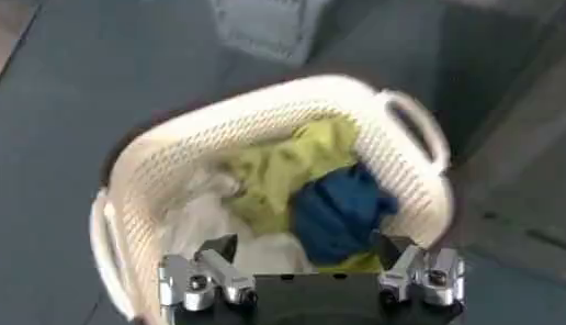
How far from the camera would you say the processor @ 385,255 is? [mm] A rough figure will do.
This photo doesn't show any processor.
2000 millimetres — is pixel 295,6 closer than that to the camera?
Yes
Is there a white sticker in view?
No
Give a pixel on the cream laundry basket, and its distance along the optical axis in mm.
156,172, 495 millimetres
